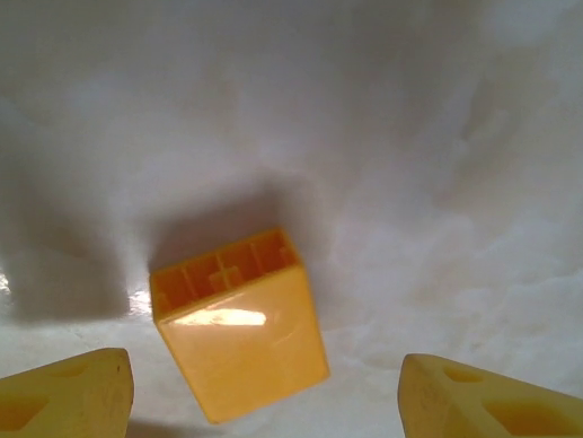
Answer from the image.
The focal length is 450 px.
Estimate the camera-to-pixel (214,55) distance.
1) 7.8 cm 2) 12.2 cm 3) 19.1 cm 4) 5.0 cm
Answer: 1
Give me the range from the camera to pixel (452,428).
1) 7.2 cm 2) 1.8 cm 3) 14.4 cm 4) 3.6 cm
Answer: 1
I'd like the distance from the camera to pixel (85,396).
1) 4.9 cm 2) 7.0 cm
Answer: 2
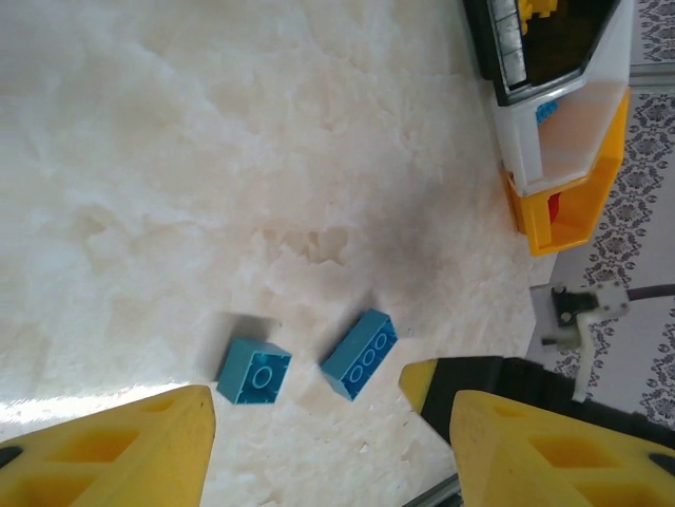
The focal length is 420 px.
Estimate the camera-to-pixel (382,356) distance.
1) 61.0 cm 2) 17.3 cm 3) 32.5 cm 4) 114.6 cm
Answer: 3
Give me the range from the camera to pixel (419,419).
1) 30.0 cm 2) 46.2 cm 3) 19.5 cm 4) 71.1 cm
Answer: 2
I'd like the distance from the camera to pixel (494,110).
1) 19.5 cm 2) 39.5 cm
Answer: 2
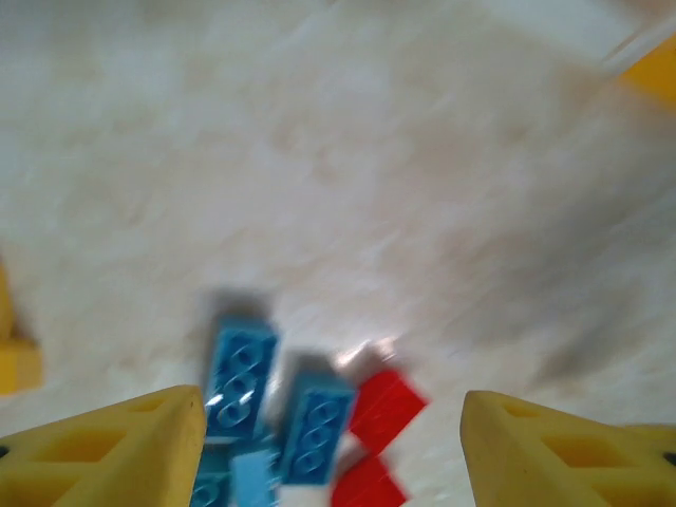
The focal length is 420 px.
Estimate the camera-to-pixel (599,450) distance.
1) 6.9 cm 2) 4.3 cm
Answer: 1
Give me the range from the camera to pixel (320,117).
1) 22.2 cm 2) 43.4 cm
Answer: 1
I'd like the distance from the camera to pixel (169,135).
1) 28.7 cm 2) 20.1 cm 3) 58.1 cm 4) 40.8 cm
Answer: 2
